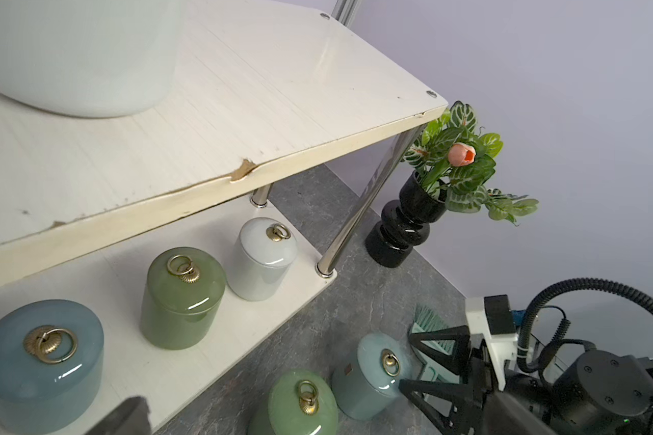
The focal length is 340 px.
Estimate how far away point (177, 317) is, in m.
0.32
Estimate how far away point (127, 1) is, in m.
0.11
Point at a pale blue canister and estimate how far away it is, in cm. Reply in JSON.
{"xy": [38, 357], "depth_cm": 23.9}
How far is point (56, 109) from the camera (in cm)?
11.9
